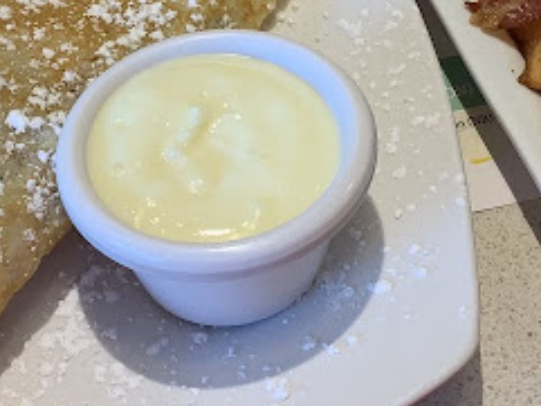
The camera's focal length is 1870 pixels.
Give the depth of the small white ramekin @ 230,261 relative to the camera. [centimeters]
43.6 centimeters.
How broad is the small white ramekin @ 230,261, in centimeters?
7.0 centimeters.
